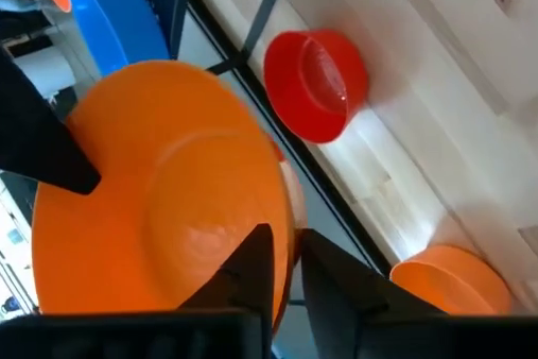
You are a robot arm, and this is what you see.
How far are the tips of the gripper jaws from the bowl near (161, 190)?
approximately 7.2 centimeters
